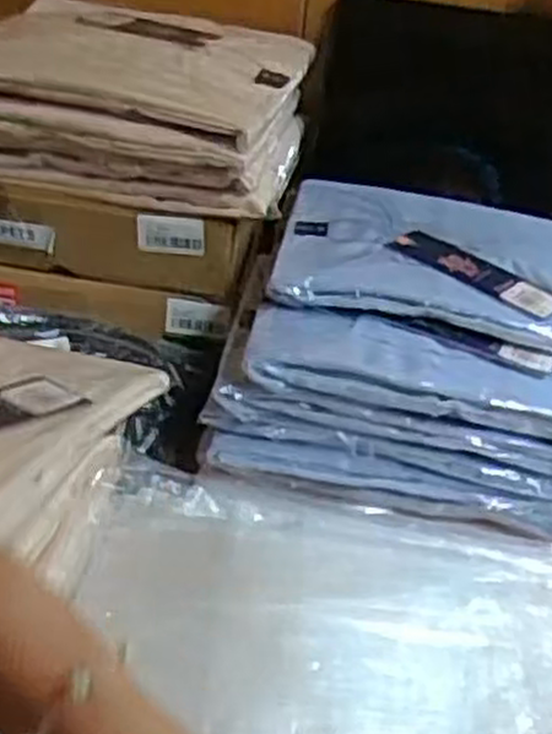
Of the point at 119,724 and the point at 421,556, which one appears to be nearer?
the point at 119,724

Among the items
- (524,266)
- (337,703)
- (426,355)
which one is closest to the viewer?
(337,703)

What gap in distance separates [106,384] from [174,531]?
93mm

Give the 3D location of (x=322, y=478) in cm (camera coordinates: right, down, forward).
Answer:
(2.9, 7.1, 58.0)

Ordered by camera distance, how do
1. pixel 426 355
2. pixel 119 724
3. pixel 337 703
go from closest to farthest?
pixel 119 724 < pixel 337 703 < pixel 426 355

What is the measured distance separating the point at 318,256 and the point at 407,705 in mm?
287

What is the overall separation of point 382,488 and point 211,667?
0.591ft

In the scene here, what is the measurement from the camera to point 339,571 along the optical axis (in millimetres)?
503

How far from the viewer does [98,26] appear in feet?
2.362

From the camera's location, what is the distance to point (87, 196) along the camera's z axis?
66.0 cm

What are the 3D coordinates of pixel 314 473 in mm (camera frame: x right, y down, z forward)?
(24, 67, 579)

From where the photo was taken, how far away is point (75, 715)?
0.935 feet

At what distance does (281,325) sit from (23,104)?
0.807 ft

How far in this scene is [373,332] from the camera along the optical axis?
0.567m

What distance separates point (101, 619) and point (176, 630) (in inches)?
1.49

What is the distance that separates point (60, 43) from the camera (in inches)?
25.73

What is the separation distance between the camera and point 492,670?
46.7 centimetres

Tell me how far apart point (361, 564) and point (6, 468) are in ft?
0.669

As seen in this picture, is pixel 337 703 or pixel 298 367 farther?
pixel 298 367

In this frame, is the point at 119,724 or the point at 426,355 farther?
the point at 426,355

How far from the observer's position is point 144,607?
46.3cm

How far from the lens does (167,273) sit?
2.262ft

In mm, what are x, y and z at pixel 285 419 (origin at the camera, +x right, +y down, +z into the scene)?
(6, 33, 565)
